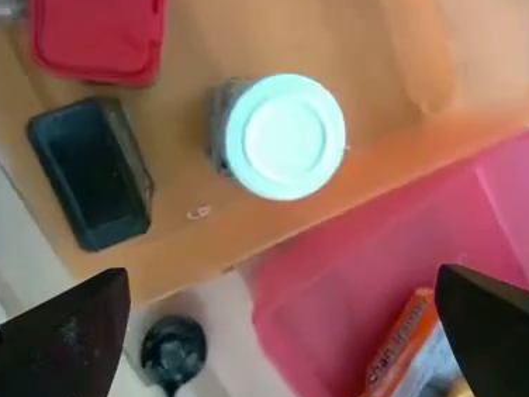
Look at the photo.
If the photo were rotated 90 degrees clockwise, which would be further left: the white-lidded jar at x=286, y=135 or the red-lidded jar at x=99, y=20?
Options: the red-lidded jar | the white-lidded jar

the white-lidded jar

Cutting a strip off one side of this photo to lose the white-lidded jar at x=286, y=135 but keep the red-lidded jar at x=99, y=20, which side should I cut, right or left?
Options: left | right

right

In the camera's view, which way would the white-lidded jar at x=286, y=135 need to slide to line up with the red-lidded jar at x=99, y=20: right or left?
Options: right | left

left

